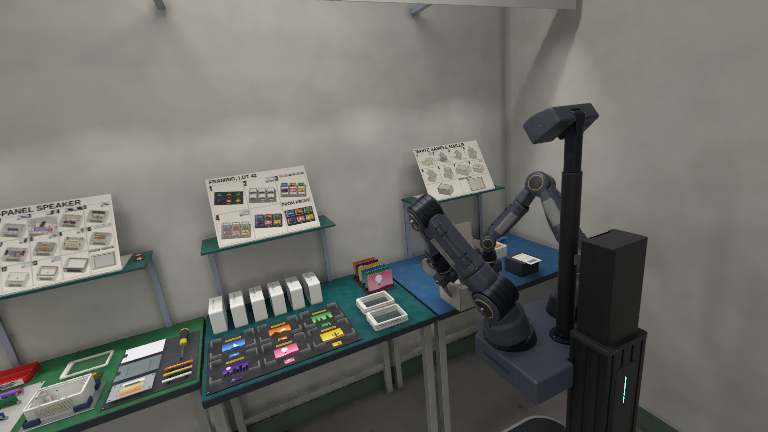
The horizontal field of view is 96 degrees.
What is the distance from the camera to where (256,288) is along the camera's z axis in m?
1.61

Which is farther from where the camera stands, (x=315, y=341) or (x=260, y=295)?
(x=260, y=295)

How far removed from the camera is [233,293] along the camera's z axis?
1.58 meters

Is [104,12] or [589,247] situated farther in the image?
[104,12]

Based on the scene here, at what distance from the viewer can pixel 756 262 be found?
1220 millimetres

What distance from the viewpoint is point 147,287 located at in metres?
1.51

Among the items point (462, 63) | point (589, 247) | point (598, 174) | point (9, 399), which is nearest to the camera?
point (589, 247)

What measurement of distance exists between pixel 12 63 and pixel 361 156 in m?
1.32

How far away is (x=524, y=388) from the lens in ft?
3.26

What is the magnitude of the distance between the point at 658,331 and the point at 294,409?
1.84 meters

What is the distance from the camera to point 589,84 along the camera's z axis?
162.5 cm

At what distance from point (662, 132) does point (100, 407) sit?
2.25 m

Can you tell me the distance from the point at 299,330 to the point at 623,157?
1.58m

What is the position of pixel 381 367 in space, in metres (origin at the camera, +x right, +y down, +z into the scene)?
(-0.015, 0.892, 2.060)

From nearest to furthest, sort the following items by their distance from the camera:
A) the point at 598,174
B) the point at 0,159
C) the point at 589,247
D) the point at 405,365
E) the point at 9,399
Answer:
the point at 589,247 < the point at 9,399 < the point at 0,159 < the point at 598,174 < the point at 405,365

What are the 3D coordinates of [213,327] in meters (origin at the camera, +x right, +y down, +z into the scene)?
(-0.706, 0.462, 1.449)

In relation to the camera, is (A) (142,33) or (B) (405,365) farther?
(B) (405,365)

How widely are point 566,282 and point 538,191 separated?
16.32 inches

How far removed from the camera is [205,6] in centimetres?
139.3

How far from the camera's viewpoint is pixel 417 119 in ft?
6.21

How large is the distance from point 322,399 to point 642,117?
6.896 feet

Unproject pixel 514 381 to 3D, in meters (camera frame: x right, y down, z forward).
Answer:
(0.383, 0.486, 1.027)

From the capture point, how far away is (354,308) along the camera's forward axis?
1560 mm
